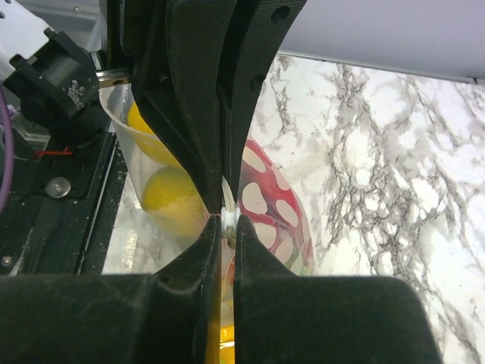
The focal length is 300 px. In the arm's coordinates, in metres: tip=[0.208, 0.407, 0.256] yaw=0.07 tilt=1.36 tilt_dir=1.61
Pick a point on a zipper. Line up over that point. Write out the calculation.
Zipper: at (228, 204)
Going straight down, the gripper lands at: (209, 291)
Gap right in the picture ~ -0.002 m
Gap up in the picture ~ 0.011 m
Picture right, in the arm's axes = (cos(yaw), sin(yaw)) = (cos(0.07), sin(0.07)) = (0.998, 0.070)
Picture up, in the arm's axes = (-sin(yaw), cos(yaw)) = (-0.070, 0.998)
Move = gap right * picture right + gap up * picture up = -0.002 * (0.998, 0.070) + 0.011 * (-0.070, 0.998) = (-0.003, 0.011) m
Goal = tip + move = (0.208, 0.407) + (-0.003, 0.011) = (0.205, 0.418) m
Length of the move = sqrt((-0.003)**2 + 0.011**2) = 0.011 m
Lined up before moving (within 0.02 m)? 0.011 < 0.02, so yes
